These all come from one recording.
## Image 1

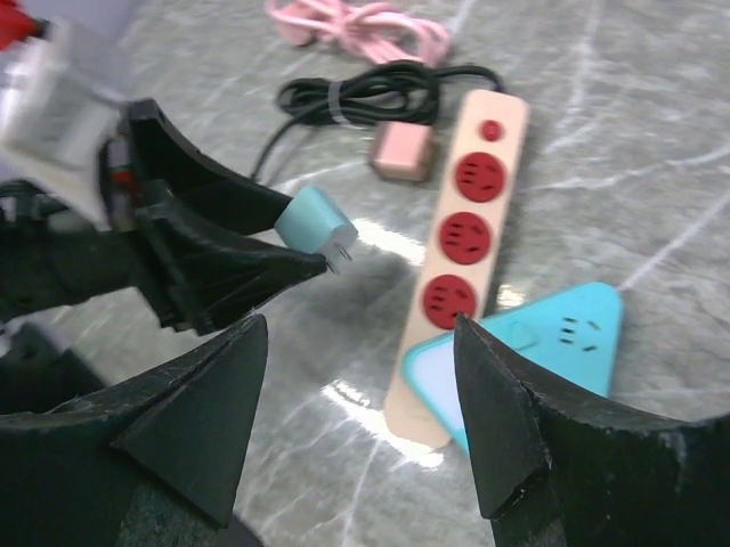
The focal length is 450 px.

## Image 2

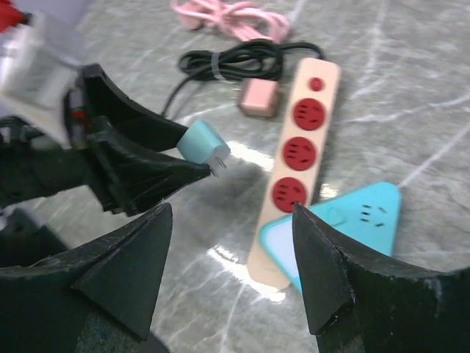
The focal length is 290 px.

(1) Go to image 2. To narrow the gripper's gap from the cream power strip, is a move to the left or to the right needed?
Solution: Right
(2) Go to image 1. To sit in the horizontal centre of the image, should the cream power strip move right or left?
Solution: Left
